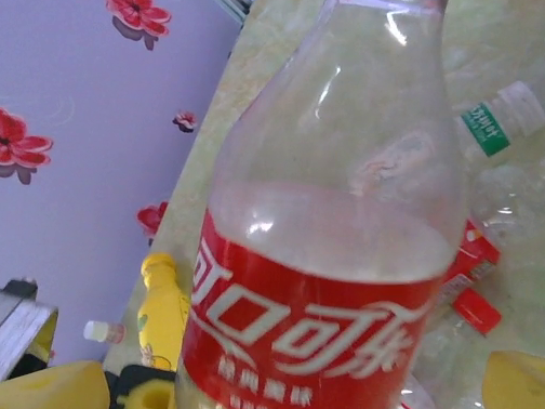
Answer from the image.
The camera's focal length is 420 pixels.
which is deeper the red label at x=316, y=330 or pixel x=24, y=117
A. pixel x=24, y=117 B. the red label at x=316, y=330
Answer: A
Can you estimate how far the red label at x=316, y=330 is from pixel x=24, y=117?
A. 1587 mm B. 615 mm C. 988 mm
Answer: B
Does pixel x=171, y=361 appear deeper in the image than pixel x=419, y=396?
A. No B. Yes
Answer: B
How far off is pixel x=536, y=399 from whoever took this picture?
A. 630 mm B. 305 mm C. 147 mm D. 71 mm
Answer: D
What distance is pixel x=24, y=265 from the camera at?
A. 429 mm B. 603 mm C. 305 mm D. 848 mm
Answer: B
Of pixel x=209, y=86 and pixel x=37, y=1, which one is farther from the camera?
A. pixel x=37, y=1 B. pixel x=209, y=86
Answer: B
